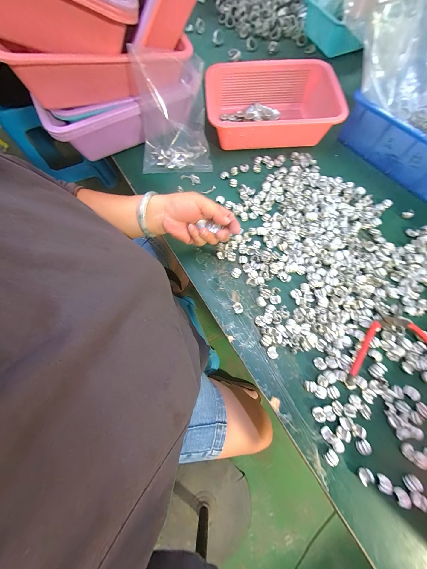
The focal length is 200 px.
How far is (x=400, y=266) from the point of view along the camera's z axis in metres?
0.343

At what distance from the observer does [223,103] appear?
1.567 feet

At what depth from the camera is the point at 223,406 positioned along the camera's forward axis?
458 millimetres

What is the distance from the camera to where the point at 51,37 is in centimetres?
30.5

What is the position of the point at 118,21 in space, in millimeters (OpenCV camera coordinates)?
(-131, -361, 271)

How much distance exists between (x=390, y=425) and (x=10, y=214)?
491 mm

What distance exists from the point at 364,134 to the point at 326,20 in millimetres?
356

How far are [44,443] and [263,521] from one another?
107.8cm

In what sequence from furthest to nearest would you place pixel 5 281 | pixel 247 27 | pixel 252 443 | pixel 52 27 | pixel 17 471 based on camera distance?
pixel 247 27 → pixel 252 443 → pixel 52 27 → pixel 5 281 → pixel 17 471

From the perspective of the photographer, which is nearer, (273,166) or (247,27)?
(273,166)

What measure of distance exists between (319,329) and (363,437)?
0.482 ft

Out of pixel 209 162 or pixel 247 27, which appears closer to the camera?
pixel 209 162

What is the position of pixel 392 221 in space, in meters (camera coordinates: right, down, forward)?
(0.341, -0.120, 0.378)

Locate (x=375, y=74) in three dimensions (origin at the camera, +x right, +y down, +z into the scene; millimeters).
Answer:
(303, -392, 370)

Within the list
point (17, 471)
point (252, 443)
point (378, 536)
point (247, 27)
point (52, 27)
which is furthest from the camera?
point (247, 27)

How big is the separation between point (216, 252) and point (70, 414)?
28.9 centimetres

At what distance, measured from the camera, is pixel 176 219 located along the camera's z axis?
29.3cm

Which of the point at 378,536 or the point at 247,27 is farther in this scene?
the point at 247,27

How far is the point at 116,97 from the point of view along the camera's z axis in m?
0.370

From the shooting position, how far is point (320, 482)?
25.8cm

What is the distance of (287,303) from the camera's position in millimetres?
340

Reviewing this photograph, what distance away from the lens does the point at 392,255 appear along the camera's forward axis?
0.348m

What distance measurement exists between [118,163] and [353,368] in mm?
589
